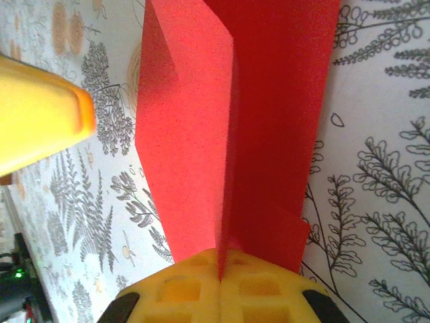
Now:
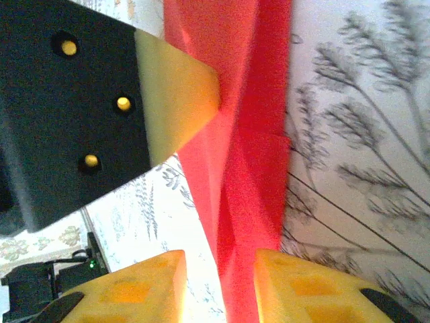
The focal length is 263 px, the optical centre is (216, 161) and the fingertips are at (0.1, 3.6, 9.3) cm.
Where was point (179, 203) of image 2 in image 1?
[147, 244]
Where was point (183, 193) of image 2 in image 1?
[153, 235]
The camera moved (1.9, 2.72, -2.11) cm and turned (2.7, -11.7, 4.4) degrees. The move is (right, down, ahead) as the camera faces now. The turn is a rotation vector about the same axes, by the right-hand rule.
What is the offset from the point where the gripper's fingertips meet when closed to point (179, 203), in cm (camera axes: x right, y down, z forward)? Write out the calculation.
Same point in image 1: (147, 244)
Lens distortion: small
Without the rotation = (147, 244) rotated by (-2.7, 11.7, -4.4) degrees = (208, 258)
Shift in y = 258 - 203 = 55 px
Pixels from centre = 258 - 161 = 97 px
Depth = (focal length × move down - pixels from centre × move ahead) / shift = (263 × 2.72 - 97 × (-2.11)) / 55 = (715.36 - (-204.67)) / 55 = 920.03 / 55 = 16.7 cm
Right of the camera = (x - centre x) × depth / focal length = (179 - 216) × 16.7 / 263 = -2.3 cm
Down from the camera = (y - centre y) × depth / focal length = (203 - 161) × 16.7 / 263 = 2.7 cm
Offset = (right, down, depth) - fingertips = (-2.3, 2.7, 16.7) - (0.1, 3.6, 9.3) = (-2.4, -0.9, 7.4) cm
Between the fingers? no
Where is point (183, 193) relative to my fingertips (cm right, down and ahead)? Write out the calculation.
Same point in image 1: (153, 235)
Lens distortion: small
Without the rotation = (153, 235) rotated by (-2.7, 11.7, -4.4) degrees = (214, 249)
Shift in y = 249 - 193 = 56 px
Pixels from centre = 249 - 161 = 88 px
Depth = (focal length × move down - pixels from centre × move ahead) / shift = (263 × 2.72 - 88 × (-2.11)) / 56 = (715.36 - (-185.68)) / 56 = 901.04 / 56 = 16.1 cm
Right of the camera = (x - centre x) × depth / focal length = (183 - 216) × 16.1 / 263 = -2.0 cm
Down from the camera = (y - centre y) × depth / focal length = (193 - 161) × 16.1 / 263 = 2.0 cm
Offset = (right, down, depth) - fingertips = (-2.0, 2.0, 16.1) - (0.1, 3.6, 9.3) = (-2.1, -1.6, 6.8) cm
Between the fingers? no
